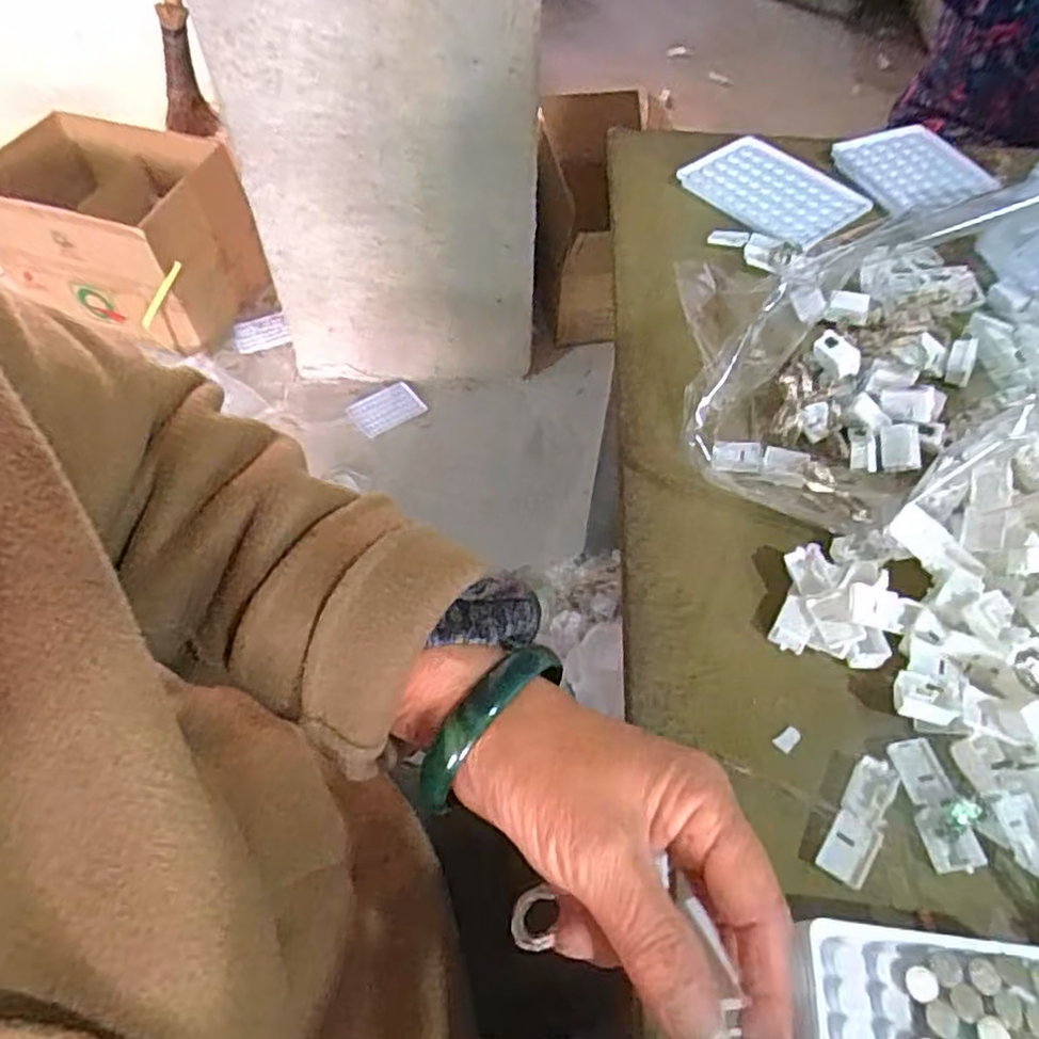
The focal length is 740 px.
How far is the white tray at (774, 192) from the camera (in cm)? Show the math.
Endpoints: (676, 172), (872, 208)
Real size ≈ 15.7 cm
Apparent size = √((872 - 676)² + (208 - 172)²) = 199 px
Distance = focal length · real size / apparent size = 740 · 15.7 / 199 = 58.4 cm
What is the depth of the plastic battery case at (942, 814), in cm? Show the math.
Endpoints: (906, 740), (963, 872)
Real size ≈ 6.4 cm
Apparent size = √((963 - 906)² + (872 - 740)²) = 144 px
Distance = focal length · real size / apparent size = 740 · 6.4 / 144 = 32.9 cm
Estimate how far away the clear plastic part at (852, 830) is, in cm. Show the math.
Endpoints: (886, 760), (836, 880)
Real size ≈ 5.7 cm
Apparent size = √((886 - 836)² + (880 - 760)²) = 130 px
Distance = focal length · real size / apparent size = 740 · 5.7 / 130 = 32.4 cm
